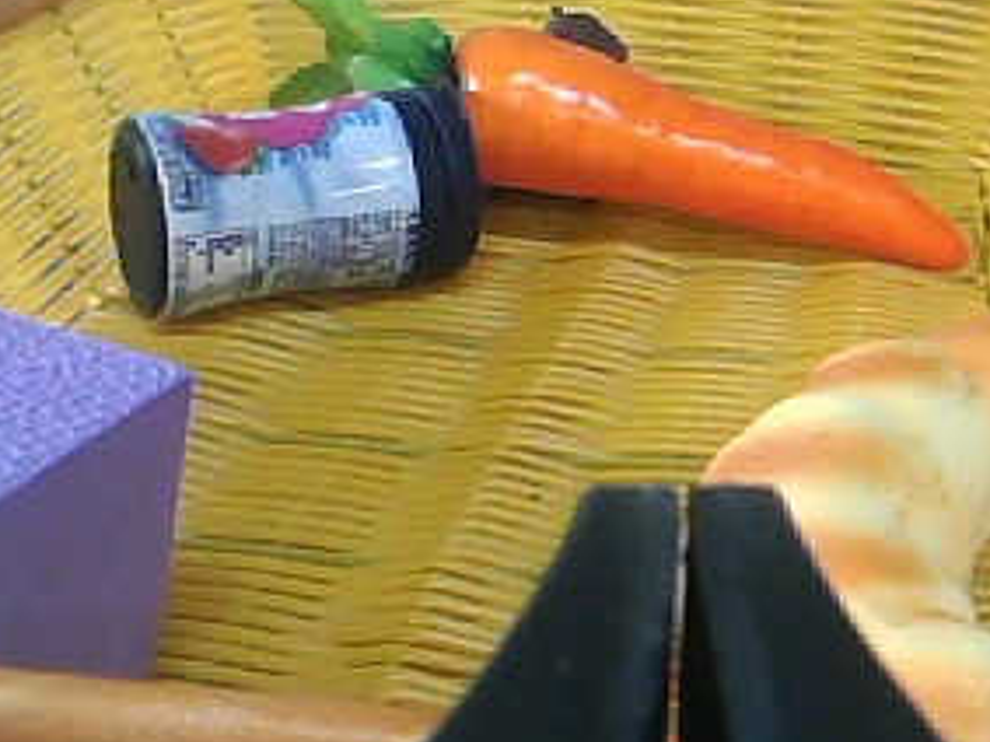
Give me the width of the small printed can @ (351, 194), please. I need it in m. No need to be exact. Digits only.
0.04
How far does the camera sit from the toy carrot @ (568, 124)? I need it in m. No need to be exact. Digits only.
0.43
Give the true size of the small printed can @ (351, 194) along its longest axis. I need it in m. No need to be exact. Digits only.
0.08
